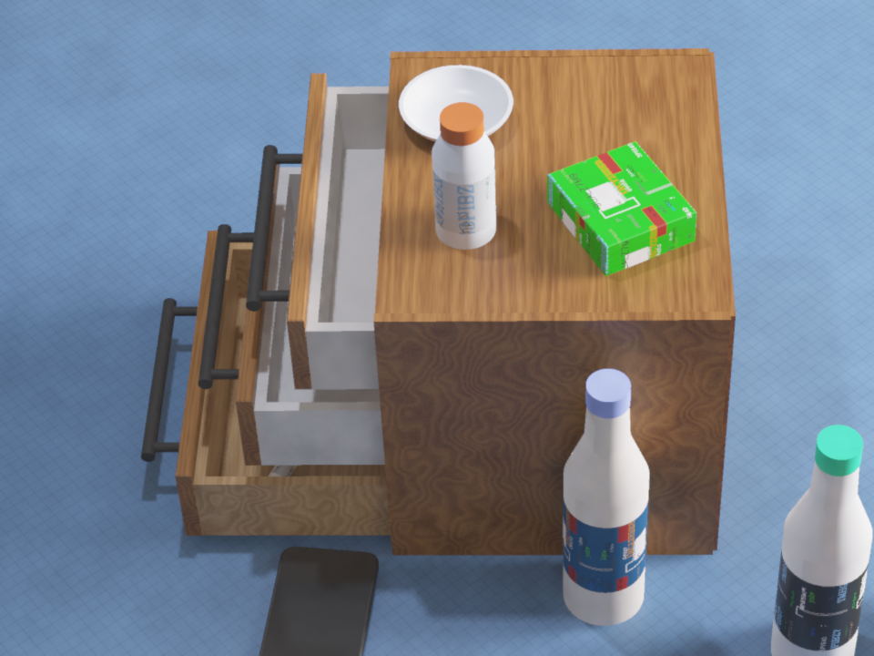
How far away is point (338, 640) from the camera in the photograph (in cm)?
174.0

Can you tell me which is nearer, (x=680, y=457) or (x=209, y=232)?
(x=680, y=457)

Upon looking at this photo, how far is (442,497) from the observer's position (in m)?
1.751

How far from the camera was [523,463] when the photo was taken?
5.641ft

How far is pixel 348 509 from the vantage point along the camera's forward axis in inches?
70.27

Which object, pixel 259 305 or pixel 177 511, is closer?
pixel 259 305

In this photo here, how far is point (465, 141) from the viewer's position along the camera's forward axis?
5.235 feet

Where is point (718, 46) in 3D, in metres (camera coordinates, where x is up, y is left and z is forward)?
(0.260, -0.260, 2.196)

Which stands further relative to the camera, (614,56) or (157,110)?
(157,110)

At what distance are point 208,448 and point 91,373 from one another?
19.2 cm

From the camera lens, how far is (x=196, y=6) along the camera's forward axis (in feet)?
7.424

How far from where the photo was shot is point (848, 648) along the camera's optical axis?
169.0 centimetres

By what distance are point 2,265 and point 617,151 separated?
0.614m

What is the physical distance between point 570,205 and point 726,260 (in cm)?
11.5

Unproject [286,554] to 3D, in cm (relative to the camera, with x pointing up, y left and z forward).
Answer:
(-17.1, 11.4, 179.6)

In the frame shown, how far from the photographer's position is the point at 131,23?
2.249 meters

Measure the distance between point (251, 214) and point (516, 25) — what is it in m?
0.340
